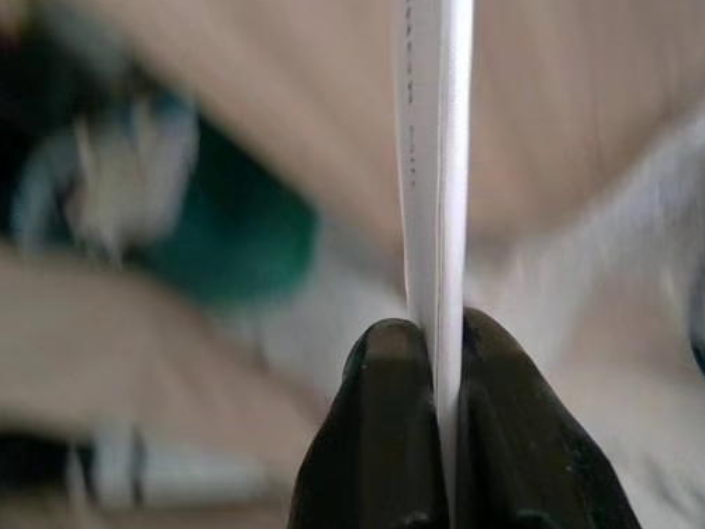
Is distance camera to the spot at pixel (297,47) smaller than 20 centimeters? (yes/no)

no

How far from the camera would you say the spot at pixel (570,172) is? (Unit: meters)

0.609

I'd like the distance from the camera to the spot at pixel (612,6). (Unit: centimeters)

39.5

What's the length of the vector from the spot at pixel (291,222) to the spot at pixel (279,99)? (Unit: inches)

16.1

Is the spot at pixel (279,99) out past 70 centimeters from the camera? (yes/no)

no

